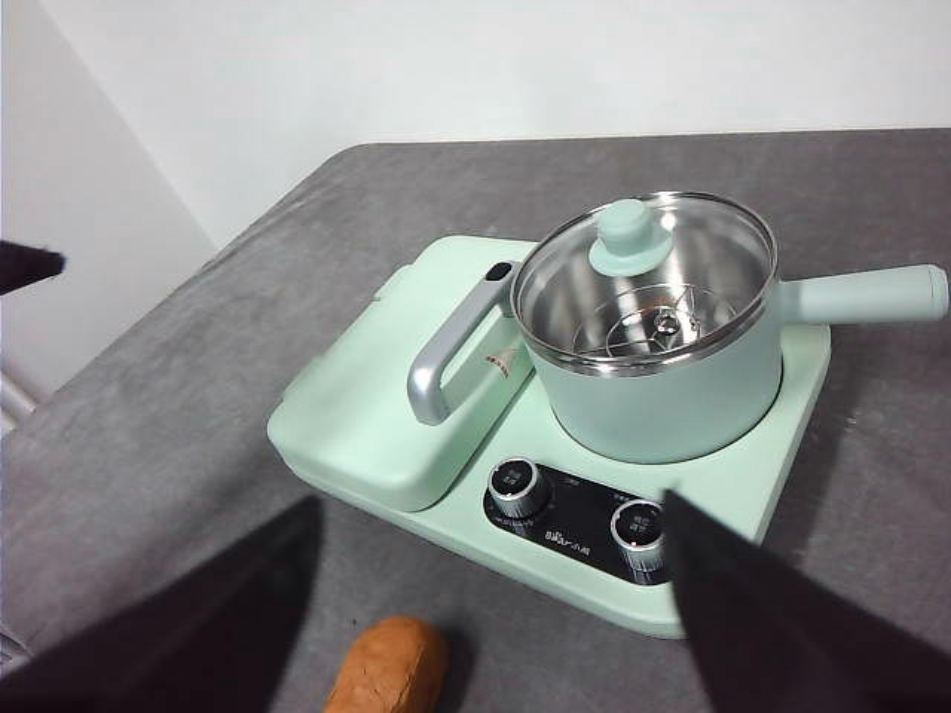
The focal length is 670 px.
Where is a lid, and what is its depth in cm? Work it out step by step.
Position in the image: (651, 281)
Edge pixels: (522, 323), (774, 242)
Size in pixels = √((774 − 522)² + (323 − 242)²) = 265 px
Physical size ≈ 15.0 cm
Depth = focal length × physical size ÷ size in pixels = 670 × 15.0 ÷ 265 = 37.9 cm
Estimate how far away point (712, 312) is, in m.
0.374
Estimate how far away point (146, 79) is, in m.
1.291
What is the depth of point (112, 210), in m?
1.434
